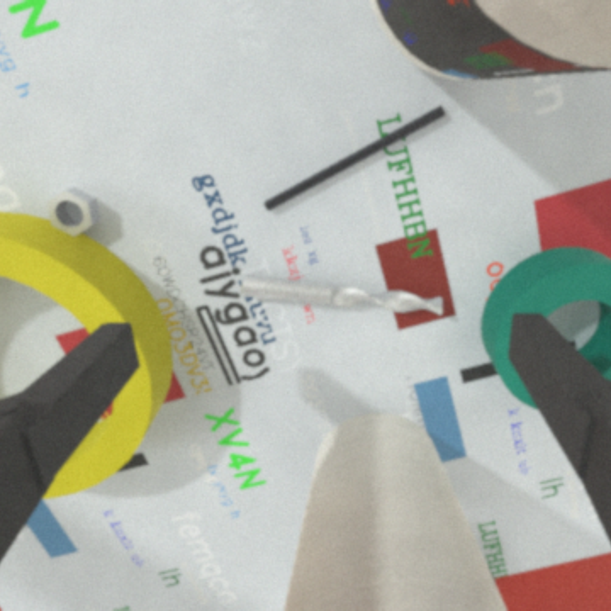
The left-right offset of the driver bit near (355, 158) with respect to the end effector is 0.4 inches to the right.
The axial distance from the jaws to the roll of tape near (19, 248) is 0.9 inches.
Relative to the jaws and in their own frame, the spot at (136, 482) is 3.3 inches to the left, 3.5 inches down and 1.8 inches forward.
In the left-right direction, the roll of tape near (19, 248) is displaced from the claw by 3.5 inches to the left.
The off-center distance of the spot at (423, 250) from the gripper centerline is 1.3 inches to the right.
